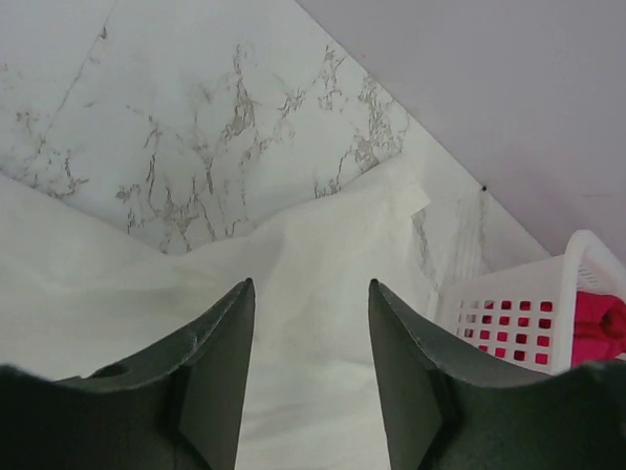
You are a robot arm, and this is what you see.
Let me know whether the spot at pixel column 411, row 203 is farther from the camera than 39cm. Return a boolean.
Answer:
false
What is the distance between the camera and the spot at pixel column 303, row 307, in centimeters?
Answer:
Approximately 23.6cm.
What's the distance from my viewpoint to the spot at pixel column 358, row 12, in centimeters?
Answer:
I'd say 23.8cm.
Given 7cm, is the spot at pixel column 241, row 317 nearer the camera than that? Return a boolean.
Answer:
false
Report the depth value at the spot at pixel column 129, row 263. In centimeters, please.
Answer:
17.5cm or so.
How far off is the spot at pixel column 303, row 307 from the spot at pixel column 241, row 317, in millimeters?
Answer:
Around 117mm, point to point.
